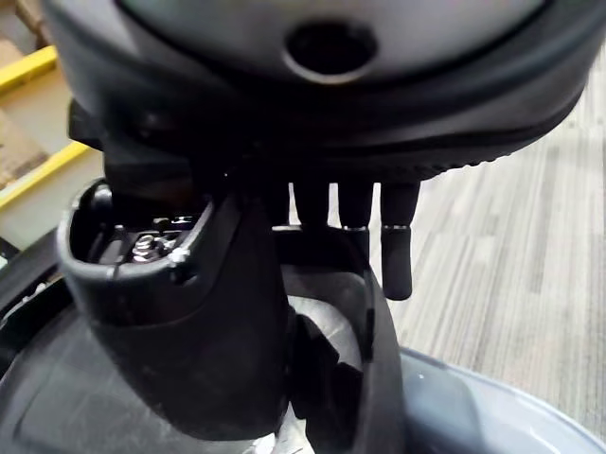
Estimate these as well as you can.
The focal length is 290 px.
Comparing the surface at (550, 211) with the surface at (232, 323), the object at greater depth is the surface at (550, 211).
Comparing the surface at (432, 269) with the surface at (81, 424), the object at greater depth is the surface at (432, 269).
Comparing the surface at (79, 428) with the surface at (467, 212), the object at greater depth is the surface at (467, 212).
The surface at (466, 57) sits 1.8 inches from the camera.
Taking depth into account, the surface at (79, 428) and the surface at (466, 57) are 8.1 inches apart.
